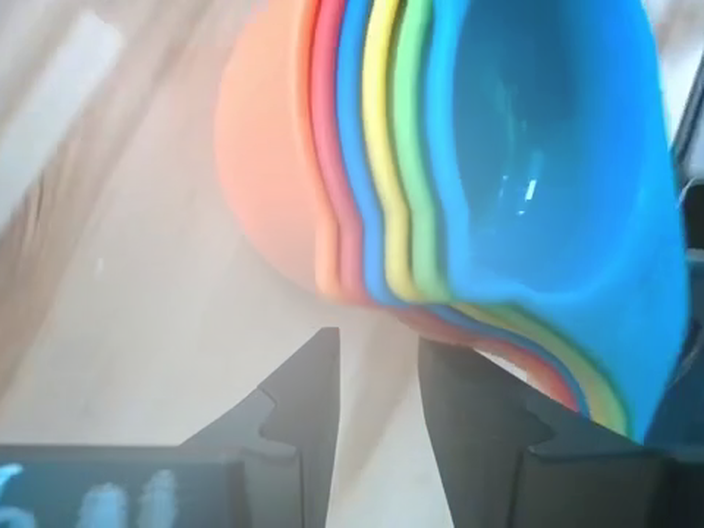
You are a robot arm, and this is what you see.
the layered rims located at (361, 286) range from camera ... 7.1 cm
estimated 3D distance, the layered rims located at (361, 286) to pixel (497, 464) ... 3.1 cm
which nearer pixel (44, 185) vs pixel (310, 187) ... pixel (310, 187)
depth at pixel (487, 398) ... 7.2 cm
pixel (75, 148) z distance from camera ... 9.7 cm
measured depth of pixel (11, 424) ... 9.3 cm
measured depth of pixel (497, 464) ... 6.6 cm
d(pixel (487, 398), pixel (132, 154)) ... 8.8 cm
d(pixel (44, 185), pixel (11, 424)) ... 4.9 cm
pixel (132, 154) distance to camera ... 10.3 cm
